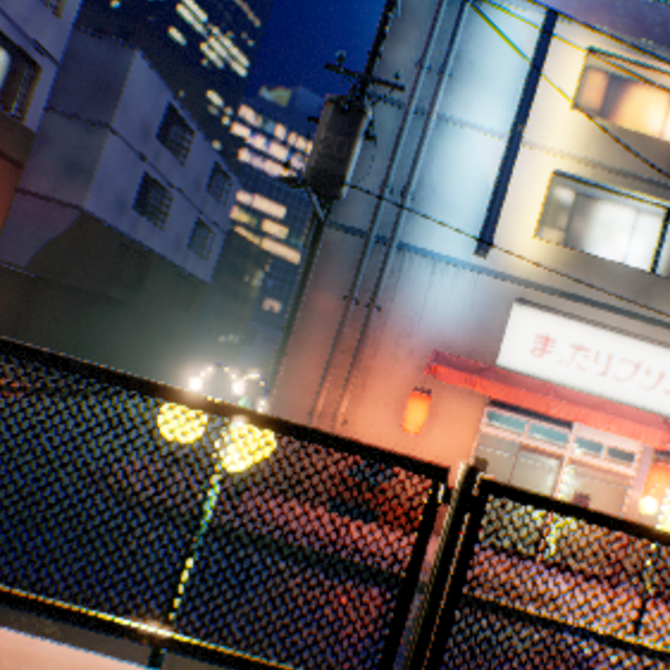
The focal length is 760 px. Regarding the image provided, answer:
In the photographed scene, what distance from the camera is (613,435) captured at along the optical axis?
15.9 meters

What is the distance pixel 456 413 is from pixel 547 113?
6.96 meters

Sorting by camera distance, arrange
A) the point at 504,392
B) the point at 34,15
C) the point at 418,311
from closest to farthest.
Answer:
the point at 504,392 → the point at 418,311 → the point at 34,15

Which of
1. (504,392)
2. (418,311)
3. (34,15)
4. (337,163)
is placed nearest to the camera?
(337,163)

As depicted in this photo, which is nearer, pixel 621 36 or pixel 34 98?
pixel 621 36

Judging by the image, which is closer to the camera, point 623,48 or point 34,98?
point 623,48

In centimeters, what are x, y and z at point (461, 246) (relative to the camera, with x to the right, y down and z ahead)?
(285, -193, 1646)

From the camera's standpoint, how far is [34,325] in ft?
117

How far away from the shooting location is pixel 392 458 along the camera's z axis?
3.64m

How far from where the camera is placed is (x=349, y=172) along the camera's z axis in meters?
13.3

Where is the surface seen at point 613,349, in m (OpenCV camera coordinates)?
(6.23, 0.31, 16.13)

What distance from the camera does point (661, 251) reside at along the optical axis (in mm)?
17010

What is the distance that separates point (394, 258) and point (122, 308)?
21.5 m

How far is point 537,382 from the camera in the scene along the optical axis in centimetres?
1575

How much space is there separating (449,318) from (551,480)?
16.0 feet

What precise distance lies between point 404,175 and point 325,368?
4.56 m

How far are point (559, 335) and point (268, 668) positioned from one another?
13821mm

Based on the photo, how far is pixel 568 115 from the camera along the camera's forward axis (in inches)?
648

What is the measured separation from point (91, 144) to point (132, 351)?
10.9 m

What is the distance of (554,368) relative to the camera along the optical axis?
16.2 meters

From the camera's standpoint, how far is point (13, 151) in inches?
867

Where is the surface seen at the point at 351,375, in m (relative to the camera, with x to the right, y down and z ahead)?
(0.46, 0.85, 16.08)
